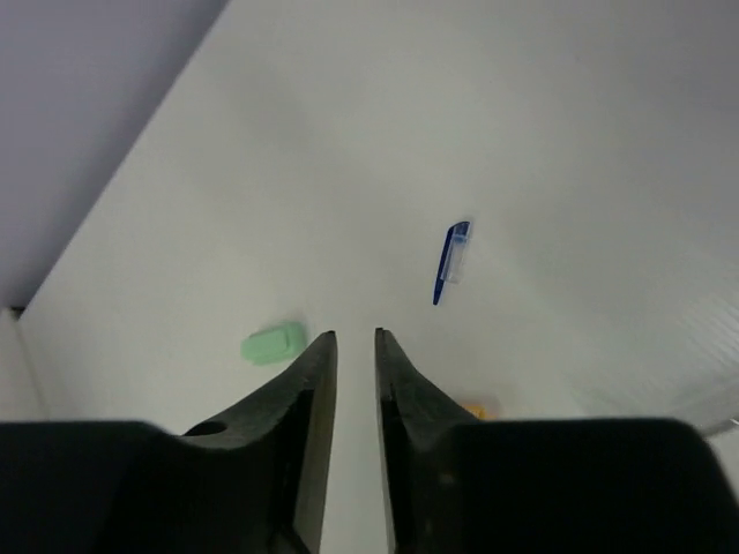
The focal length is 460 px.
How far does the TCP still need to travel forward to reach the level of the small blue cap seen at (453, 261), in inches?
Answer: 4.0in
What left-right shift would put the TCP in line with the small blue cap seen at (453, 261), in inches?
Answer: 2.1in to the right
